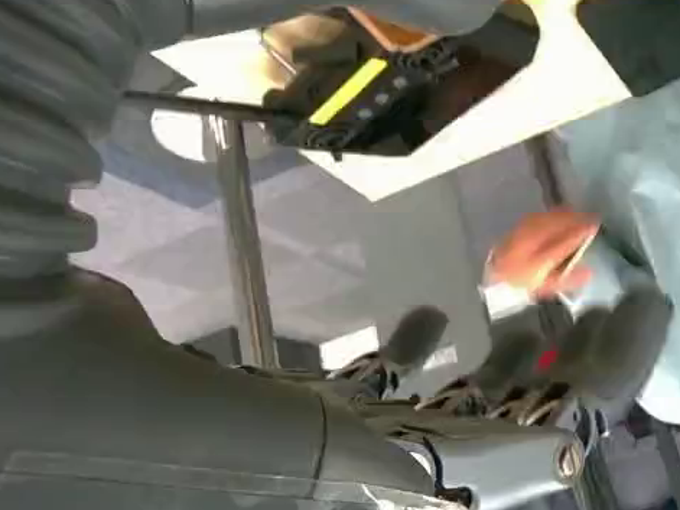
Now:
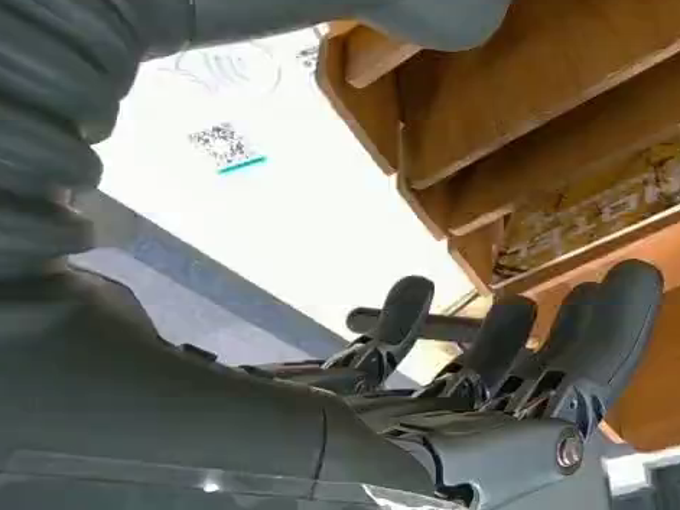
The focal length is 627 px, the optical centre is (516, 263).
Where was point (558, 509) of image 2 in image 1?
[431, 293]
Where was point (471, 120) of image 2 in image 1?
out of view
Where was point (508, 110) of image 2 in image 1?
out of view
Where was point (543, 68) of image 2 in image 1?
out of view
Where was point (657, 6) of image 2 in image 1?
out of view
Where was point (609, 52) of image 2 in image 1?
out of view
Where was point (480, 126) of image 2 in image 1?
out of view
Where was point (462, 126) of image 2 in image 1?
out of view
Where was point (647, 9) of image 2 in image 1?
out of view
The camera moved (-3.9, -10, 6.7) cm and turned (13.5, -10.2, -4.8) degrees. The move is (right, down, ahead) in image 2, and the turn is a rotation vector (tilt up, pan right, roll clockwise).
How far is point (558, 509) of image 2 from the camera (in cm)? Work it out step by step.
Same point in image 1: (431, 293)
Lens distortion: small
Without the rotation = (431, 293) rotated by (-13.5, 10.2, 4.8) degrees = (534, 442)
Parallax in y = 442 − 509 = -67 px
Pixels from centre = 442 − 263 = 179 px
Depth = (focal length × move down − pixels from centre × move ahead) ÷ parallax = (627 × (-10) − 179 × 6.7) ÷ (-67) = (-6270 − 1199.3) ÷ (-67) = -7469.3 ÷ (-67) = 111.5 cm
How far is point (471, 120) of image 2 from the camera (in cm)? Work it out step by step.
Same point in image 1: out of view, so can't triangulate
Depth ≈ 17.9 cm
